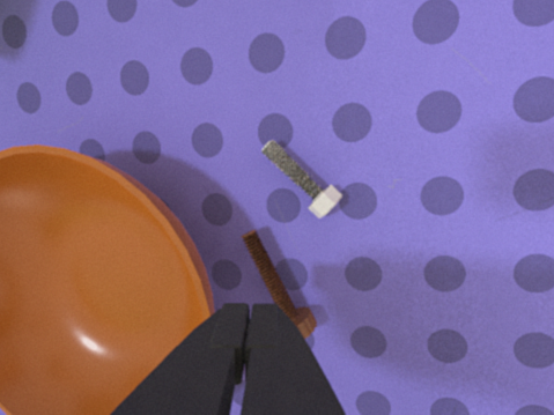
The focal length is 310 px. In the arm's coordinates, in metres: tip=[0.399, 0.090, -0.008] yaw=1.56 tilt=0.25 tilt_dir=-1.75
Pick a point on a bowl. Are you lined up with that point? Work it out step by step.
Bowl: pixel (83, 282)
Spot straight below the gripper: (287, 261)
Offset right in the image ~ -0.116 m
Offset up in the image ~ -0.022 m
Image right, in the arm's axes = (cos(yaw), sin(yaw)) = (cos(1.56), sin(1.56)) = (0.011, 1.000)
Image up, in the arm's axes = (-sin(yaw), cos(yaw)) = (-1.000, 0.011)
Move = offset right * image right + offset up * image up = -0.116 * (0.011, 1.000) + (-0.022) * (-1.000, 0.011) = (0.021, -0.116) m
Goal = tip + move = (0.399, 0.090) + (0.021, -0.116) = (0.420, -0.026) m
Length of the move = sqrt(0.021**2 + (-0.116)**2) = 0.118 m
Lined up (within 0.02 m)? 0.118 >= 0.02, so no
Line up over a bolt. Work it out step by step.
Bolt: pixel (277, 287)
Spot straight below the gripper: (287, 261)
Offset right in the image ~ -0.002 m
Offset up in the image ~ -0.007 m
Image right, in the arm's axes = (cos(yaw), sin(yaw)) = (cos(1.56), sin(1.56)) = (0.011, 1.000)
Image up, in the arm's axes = (-sin(yaw), cos(yaw)) = (-1.000, 0.011)
Move = offset right * image right + offset up * image up = -0.002 * (0.011, 1.000) + (-0.007) * (-1.000, 0.011) = (0.007, -0.002) m
Goal = tip + move = (0.399, 0.090) + (0.007, -0.002) = (0.406, 0.088) m
Length of the move = sqrt(0.007**2 + (-0.002)**2) = 0.007 m
Already lined up (within 0.02 m)? 0.007 < 0.02, so yes
